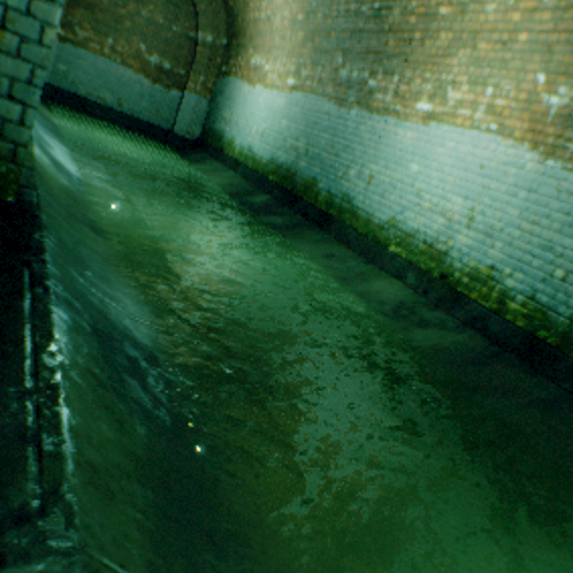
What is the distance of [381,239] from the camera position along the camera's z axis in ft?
29.2

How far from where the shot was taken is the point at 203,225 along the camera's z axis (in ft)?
30.9

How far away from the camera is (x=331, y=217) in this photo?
10142mm

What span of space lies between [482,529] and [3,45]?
3.36 metres

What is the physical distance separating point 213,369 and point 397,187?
225 inches

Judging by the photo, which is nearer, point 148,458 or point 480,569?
point 148,458

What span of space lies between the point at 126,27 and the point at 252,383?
51.2 ft

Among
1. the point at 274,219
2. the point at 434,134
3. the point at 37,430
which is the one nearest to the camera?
the point at 37,430

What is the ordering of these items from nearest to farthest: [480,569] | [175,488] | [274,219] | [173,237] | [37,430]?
[37,430] → [175,488] → [480,569] → [173,237] → [274,219]

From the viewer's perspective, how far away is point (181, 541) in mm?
1902

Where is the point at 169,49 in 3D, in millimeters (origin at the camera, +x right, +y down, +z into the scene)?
(-3010, -5913, 17817)

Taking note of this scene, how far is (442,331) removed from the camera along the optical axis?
6.62 meters

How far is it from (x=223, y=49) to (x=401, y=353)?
544 inches

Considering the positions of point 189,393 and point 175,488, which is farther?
point 189,393

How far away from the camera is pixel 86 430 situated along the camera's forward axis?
202cm

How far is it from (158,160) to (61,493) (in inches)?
562

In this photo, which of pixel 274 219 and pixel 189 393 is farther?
pixel 274 219

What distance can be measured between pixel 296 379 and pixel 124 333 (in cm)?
150

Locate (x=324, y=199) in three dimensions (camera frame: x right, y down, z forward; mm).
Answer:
(622, -1316, 10724)

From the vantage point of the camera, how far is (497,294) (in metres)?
6.67

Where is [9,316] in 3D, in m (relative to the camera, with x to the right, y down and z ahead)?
(-1.08, 0.13, 2.55)

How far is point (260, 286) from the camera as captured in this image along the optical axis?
7060 mm

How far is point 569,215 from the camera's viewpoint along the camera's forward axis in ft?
20.1
